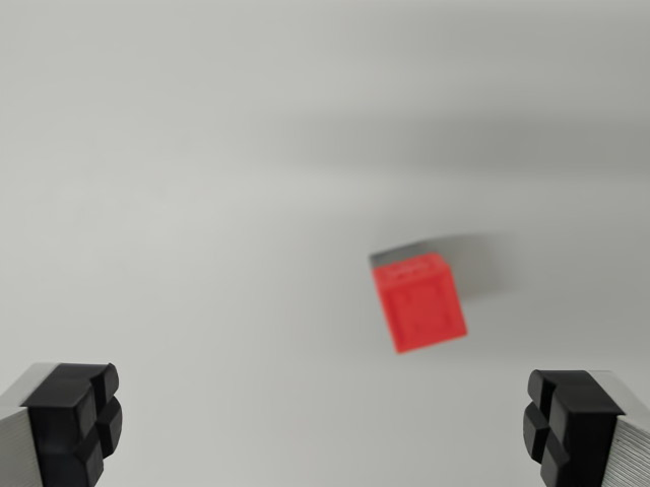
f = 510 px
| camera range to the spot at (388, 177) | 0.46 m. |
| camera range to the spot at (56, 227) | 0.46 m. |
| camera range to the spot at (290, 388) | 0.49 m. |
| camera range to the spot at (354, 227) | 0.47 m. |
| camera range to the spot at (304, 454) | 0.50 m. |
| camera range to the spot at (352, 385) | 0.49 m. |
